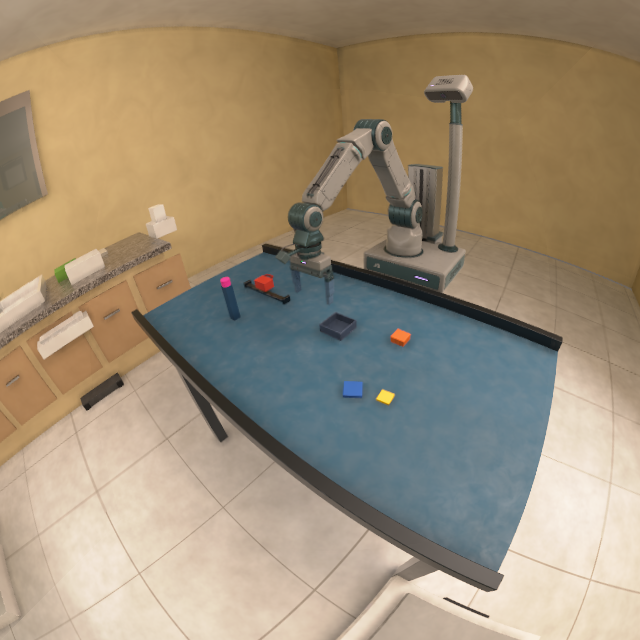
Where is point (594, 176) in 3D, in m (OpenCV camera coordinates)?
(3.528, -1.844, 2.266)

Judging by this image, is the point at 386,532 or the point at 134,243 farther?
the point at 134,243

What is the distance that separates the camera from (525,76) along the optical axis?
2.173m

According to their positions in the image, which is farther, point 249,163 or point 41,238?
point 249,163

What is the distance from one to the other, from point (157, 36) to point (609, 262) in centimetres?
621.8

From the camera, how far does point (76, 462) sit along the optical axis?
4.308 feet

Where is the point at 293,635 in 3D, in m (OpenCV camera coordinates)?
(-0.106, 1.257, 0.679)

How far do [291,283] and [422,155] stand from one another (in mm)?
3966

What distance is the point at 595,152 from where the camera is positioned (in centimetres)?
209.2

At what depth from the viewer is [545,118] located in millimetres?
2342

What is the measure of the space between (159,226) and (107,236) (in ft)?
3.030

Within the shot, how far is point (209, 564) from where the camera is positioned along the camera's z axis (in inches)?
37.01

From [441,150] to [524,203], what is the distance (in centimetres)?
143.8

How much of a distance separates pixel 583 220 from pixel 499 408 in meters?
4.052

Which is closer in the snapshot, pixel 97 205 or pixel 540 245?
pixel 97 205

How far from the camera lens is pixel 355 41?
124.65 inches

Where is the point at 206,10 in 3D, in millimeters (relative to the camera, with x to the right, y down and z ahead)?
(-1164, -3174, 1632)

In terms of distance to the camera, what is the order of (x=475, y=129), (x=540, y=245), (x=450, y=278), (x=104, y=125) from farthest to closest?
1. (x=540, y=245)
2. (x=475, y=129)
3. (x=104, y=125)
4. (x=450, y=278)

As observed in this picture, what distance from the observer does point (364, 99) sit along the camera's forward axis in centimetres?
385.7

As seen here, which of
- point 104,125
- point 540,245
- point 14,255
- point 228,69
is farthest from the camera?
point 540,245

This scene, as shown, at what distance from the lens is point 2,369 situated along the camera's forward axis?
1.137 metres

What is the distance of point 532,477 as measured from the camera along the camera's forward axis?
431mm

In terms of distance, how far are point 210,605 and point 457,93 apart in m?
2.189
